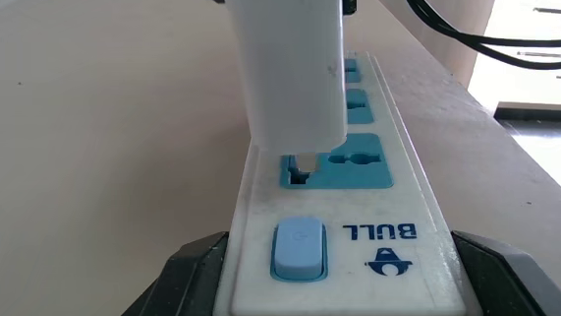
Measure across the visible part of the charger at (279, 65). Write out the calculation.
True span ≈ 2.1 cm
Endpoints: (241, 67), (343, 64)
Span in the image = √((343 - 241)² + (67 - 64)²) = 102 px
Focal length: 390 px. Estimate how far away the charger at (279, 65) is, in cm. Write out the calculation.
Depth = focal length × true span / span in the image = 390 × 2.1 / 102 = 8.0 cm
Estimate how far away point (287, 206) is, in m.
0.105
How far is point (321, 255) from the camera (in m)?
0.087
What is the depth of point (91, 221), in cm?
15.1
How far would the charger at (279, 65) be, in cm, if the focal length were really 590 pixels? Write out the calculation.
Depth = focal length × true span / span in the image = 590 × 2.1 / 102 = 12.1 cm
